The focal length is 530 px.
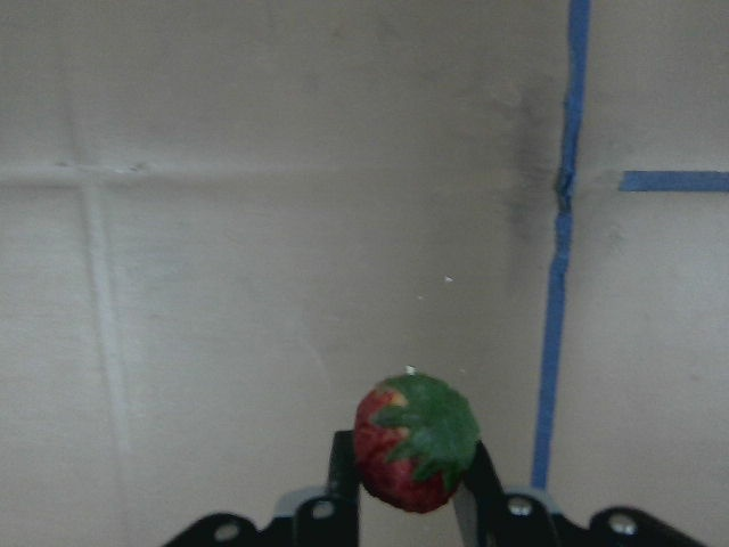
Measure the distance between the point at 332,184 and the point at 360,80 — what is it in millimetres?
51

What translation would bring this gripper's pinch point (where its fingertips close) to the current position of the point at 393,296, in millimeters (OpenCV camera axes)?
(2, -45, 118)

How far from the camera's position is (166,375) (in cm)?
28.7

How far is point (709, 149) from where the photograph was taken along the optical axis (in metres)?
0.263

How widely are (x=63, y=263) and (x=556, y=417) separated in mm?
277

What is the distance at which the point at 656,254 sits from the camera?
276 mm

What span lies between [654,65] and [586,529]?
229mm

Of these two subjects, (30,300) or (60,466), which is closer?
(30,300)

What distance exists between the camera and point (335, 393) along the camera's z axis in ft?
0.957

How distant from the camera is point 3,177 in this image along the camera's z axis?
0.259 m

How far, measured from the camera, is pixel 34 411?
29.0cm

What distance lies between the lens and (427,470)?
128 millimetres

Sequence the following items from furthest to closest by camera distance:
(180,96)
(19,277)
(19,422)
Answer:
(19,422) → (19,277) → (180,96)

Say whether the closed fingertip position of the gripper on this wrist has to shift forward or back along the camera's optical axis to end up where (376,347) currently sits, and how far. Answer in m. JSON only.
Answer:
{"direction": "forward", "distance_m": 0.125}

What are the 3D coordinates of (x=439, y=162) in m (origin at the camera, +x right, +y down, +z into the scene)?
(0.036, -0.055, 0.262)

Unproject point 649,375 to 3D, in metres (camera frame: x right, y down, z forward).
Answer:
(0.157, 0.057, 0.293)

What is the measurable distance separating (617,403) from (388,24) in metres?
0.236

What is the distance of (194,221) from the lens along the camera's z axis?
0.266 metres

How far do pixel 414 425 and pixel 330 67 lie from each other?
18.2 centimetres

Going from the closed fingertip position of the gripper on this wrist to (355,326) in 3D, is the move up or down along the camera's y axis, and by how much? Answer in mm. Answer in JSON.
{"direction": "up", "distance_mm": 29}

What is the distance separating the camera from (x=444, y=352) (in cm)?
28.7

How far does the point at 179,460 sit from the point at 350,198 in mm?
177

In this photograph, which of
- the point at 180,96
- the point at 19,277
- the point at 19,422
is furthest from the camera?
the point at 19,422

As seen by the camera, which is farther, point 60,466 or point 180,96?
point 60,466

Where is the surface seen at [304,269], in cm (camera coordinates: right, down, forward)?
(-3.2, -0.2, 27.4)

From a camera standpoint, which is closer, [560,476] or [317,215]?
[317,215]

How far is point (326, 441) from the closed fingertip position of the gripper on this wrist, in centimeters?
14.8
